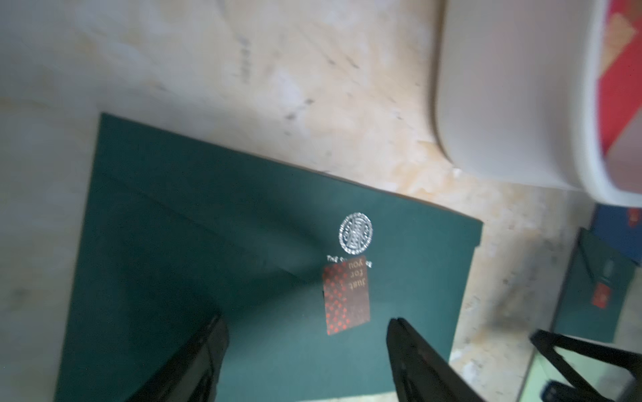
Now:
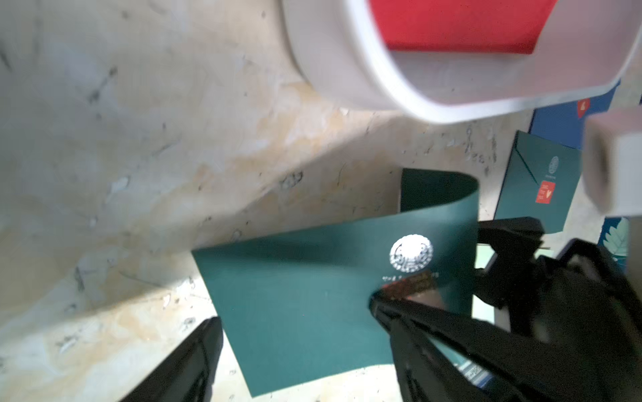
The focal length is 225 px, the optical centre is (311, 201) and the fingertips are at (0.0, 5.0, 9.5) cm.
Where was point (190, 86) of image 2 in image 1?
[356, 126]
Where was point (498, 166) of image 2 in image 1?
[562, 257]
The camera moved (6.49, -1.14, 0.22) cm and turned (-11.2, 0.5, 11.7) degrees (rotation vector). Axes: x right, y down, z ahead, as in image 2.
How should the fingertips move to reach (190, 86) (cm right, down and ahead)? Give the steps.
In image 1: (356, 126)
Lens distortion: small
With the camera's turn undone = (356, 126) rotated by (11.2, -0.5, -11.7) degrees = (336, 65)
Shift in x = 336 − 190 = 146 px
Pixels from centre = 336 − 311 = 25 px
Depth = (focal length × move right − pixels from centre × move ahead) ÷ shift = (225 × 6.49 − 25 × 0.22) ÷ 146 = (1460.25 − 5.5) ÷ 146 = 1454.75 ÷ 146 = 10.0 cm
Right of the camera ≈ -5.4 cm
Down from the camera ≈ -4.8 cm
Offset = (right, down, depth) − fingertips = (-5.4, -4.8, 10.0) − (0.0, 5.0, 9.5) = (-5.4, -9.8, 0.5) cm
Between the fingers? no
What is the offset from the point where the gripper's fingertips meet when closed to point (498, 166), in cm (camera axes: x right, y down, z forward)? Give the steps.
In image 1: (562, 257)
Lens distortion: small
With the camera's turn undone = (562, 257) rotated by (11.2, -0.5, -11.7) degrees = (558, 161)
Shift in x = 558 − 498 = 60 px
Pixels from centre = 558 − 311 = 247 px
Depth = (focal length × move right − pixels from centre × move ahead) ÷ shift = (225 × 6.49 − 247 × 0.22) ÷ 60 = (1460.25 − 54.34) ÷ 60 = 1405.91 ÷ 60 = 23.4 cm
Right of the camera ≈ 19.5 cm
Down from the camera ≈ -3.5 cm
Offset = (right, down, depth) − fingertips = (19.5, -3.5, 23.4) − (0.0, 5.0, 9.5) = (19.5, -8.5, 13.9) cm
Between the fingers? no
